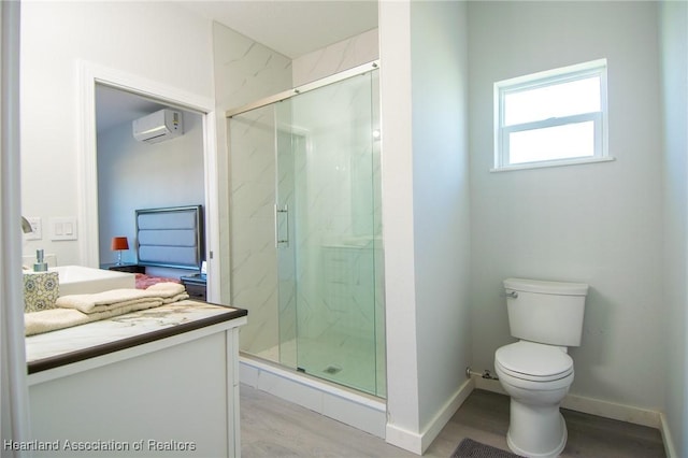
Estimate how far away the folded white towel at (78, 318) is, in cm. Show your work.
Edges: (24, 326), (162, 299)
True span ~ 37.5 cm
Span in pixels = sqrt((162 - 24)**2 + (326 - 299)**2) = 141 px
Focal length ~ 350 px
Distance = focal length * true span / span in pixels = 350 * 37.5 / 141 = 93.1 cm
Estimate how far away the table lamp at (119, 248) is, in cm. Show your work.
Edges: (119, 236), (119, 266)
True span ~ 38.8 cm
Span in pixels = 266 - 236 = 30 px
Distance = focal length * true span / span in pixels = 350 * 38.8 / 30 = 452.7 cm
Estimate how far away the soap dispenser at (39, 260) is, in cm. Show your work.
Edges: (40, 249), (40, 272)
True span ~ 7.3 cm
Span in pixels = 272 - 249 = 23 px
Distance = focal length * true span / span in pixels = 350 * 7.3 / 23 = 111.1 cm
